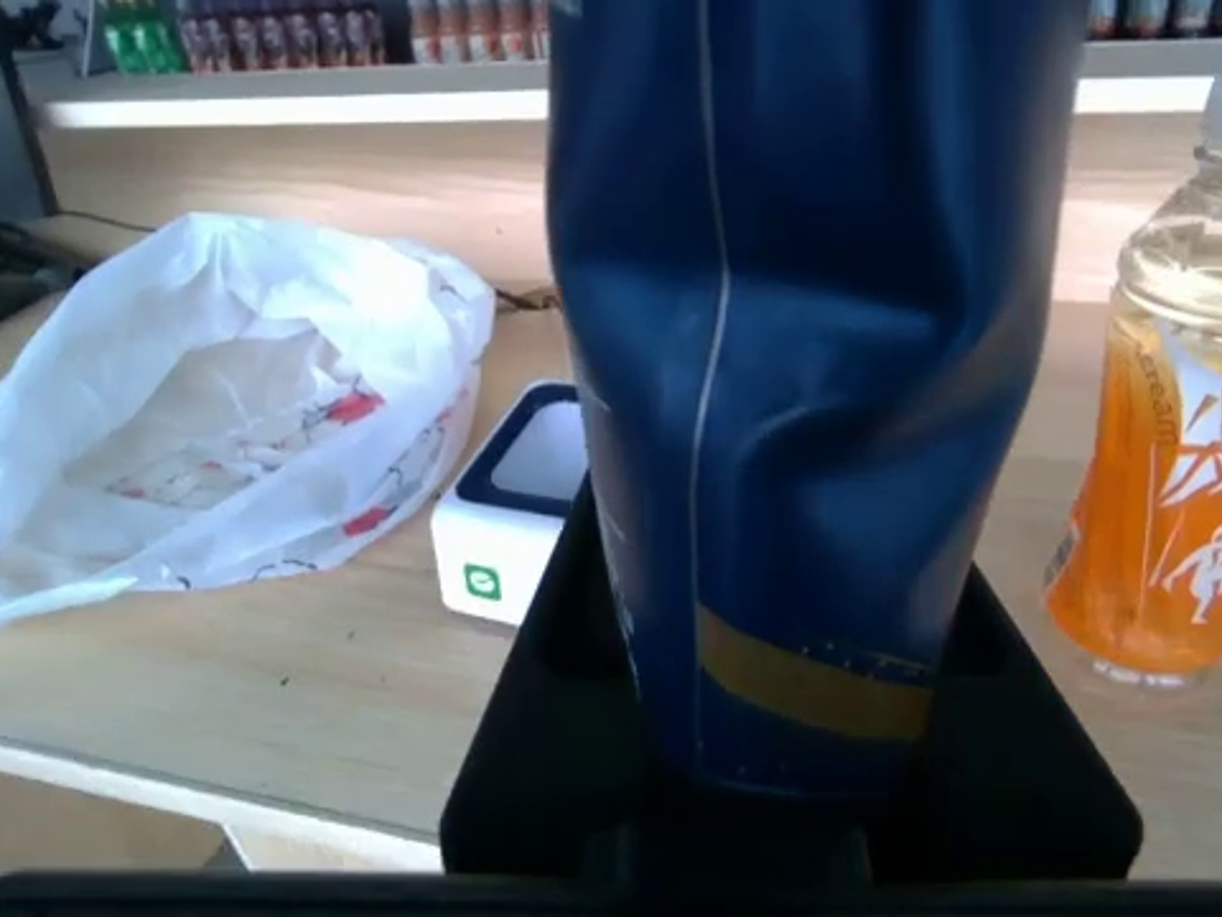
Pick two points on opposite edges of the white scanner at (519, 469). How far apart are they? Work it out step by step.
True size ~ 12.6 cm
Edge pixels: (458, 611), (558, 380)
Size in the image = sqrt((558 - 458)**2 + (611 - 380)**2) = 252 px
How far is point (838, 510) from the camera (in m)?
0.054
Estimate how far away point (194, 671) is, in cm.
38.3
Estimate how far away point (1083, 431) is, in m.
0.488
